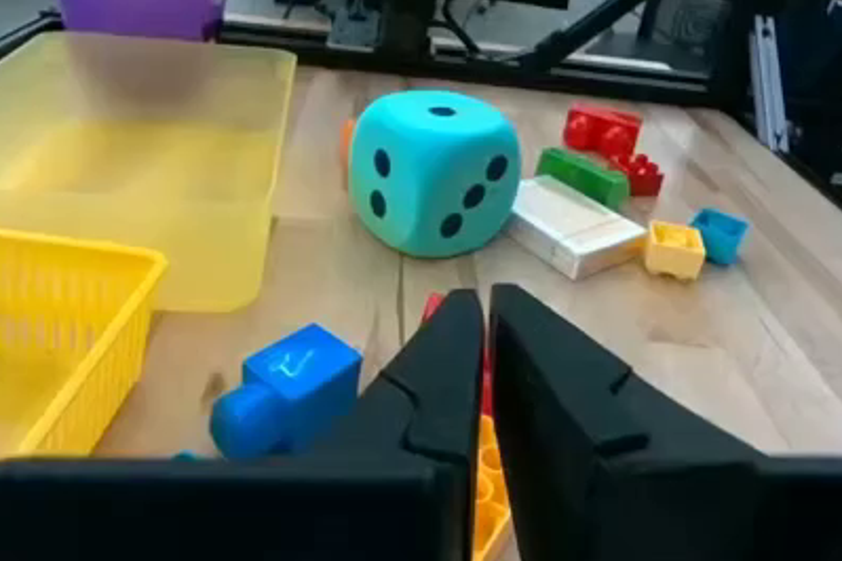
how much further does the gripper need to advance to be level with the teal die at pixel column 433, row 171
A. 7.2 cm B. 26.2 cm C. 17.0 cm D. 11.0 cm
B. 26.2 cm
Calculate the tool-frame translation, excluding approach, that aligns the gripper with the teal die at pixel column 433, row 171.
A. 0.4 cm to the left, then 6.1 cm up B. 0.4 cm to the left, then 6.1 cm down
B. 0.4 cm to the left, then 6.1 cm down
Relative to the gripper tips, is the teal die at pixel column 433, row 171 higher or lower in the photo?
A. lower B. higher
B. higher
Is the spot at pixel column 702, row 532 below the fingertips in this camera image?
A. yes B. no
A. yes
